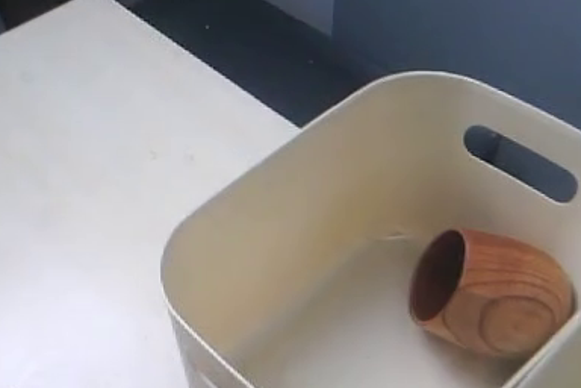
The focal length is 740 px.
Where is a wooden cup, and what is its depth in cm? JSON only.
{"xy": [494, 294], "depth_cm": 43.0}
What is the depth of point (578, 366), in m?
0.394
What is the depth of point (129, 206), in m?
0.613
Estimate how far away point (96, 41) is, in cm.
76.5
